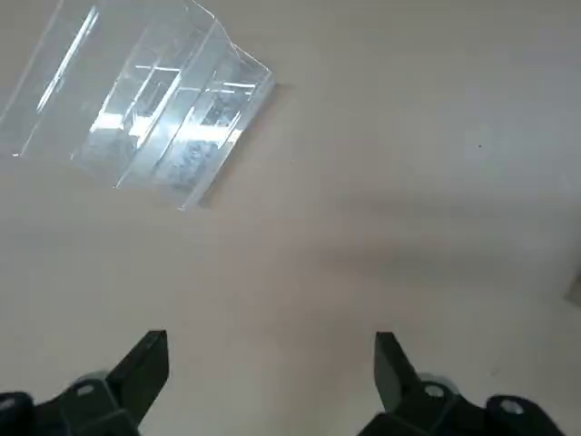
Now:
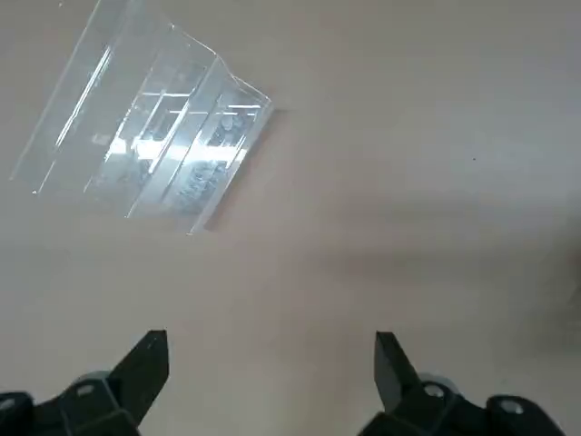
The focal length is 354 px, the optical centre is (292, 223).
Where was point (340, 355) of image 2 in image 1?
[330, 340]
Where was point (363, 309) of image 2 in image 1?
[356, 295]
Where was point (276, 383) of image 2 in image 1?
[264, 364]
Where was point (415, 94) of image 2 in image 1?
[423, 74]
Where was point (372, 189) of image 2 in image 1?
[372, 172]
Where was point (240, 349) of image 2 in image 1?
[229, 328]
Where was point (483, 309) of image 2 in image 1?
[478, 301]
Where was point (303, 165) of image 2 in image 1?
[302, 144]
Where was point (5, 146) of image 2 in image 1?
out of view
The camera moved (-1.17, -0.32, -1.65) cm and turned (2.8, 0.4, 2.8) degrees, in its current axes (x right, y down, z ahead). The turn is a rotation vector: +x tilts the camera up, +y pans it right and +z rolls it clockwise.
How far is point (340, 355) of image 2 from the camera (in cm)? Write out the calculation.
Same point in image 1: (330, 340)
Lens distortion: small
With the camera's turn undone = (330, 340) rotated by (-2.8, -0.4, -2.8) degrees = (334, 357)
Shift in x = 334 - 340 = -6 px, too small to triangulate
Depth by eye: about 62.3 cm
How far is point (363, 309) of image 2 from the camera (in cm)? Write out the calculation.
Same point in image 1: (356, 295)
Lens distortion: small
With the camera's turn undone = (356, 295) rotated by (-2.8, -0.4, -2.8) degrees = (358, 310)
Shift in x = 358 - 363 = -5 px, too small to triangulate
Depth by eye: about 61.3 cm
